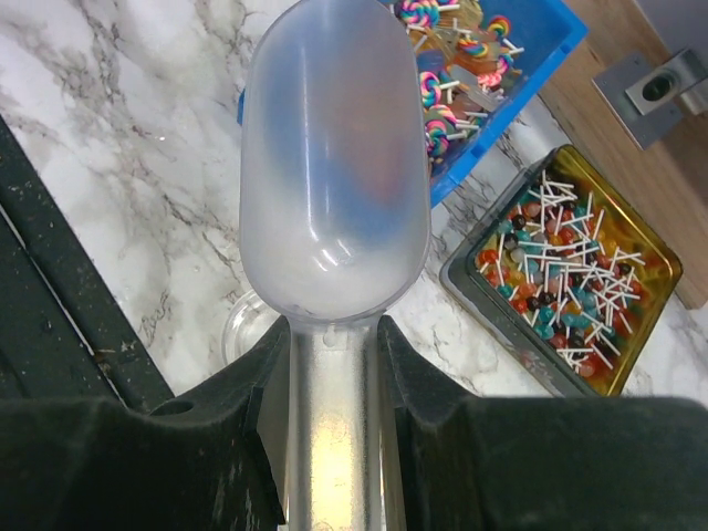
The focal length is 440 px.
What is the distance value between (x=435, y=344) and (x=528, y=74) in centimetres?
24.1

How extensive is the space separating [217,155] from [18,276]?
6.38 inches

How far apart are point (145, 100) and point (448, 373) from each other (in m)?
0.332

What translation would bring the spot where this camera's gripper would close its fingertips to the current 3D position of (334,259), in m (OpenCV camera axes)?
(-0.001, -0.022, -0.024)

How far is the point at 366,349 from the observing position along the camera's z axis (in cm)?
12.8

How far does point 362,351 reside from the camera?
12.7 centimetres

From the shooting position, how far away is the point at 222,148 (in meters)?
0.351

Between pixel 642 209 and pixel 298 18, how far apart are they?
1.510 ft

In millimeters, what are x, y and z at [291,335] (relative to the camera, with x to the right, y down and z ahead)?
(-19, 19, 125)

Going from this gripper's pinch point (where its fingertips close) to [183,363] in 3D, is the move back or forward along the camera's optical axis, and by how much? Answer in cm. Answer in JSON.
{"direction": "forward", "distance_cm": 15.8}

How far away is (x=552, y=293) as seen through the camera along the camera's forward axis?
401 mm

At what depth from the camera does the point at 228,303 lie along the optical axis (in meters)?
0.326

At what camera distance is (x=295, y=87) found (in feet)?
0.438

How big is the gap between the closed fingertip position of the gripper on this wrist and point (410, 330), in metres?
0.225

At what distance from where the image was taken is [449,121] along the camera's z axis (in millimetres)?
339

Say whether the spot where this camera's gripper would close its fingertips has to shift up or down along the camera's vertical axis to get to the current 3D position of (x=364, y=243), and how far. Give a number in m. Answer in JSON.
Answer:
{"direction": "up", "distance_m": 0.027}

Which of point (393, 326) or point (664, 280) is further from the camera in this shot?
point (664, 280)

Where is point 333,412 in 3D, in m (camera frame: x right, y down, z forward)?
(-0.007, 0.041, 0.123)

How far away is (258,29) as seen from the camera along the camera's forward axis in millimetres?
384

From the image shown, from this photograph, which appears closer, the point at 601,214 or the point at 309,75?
the point at 309,75

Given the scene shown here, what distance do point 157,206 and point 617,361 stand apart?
40.6 cm

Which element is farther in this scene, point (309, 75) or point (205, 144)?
point (205, 144)

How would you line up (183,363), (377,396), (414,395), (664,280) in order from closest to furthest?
(414,395) → (377,396) → (183,363) → (664,280)

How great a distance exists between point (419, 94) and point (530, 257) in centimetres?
29.7

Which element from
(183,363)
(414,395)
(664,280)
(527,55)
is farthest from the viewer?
(664,280)

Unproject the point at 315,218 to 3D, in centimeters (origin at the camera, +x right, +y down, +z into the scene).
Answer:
(-1.2, -1.5, 12.6)

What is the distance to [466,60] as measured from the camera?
0.357 m
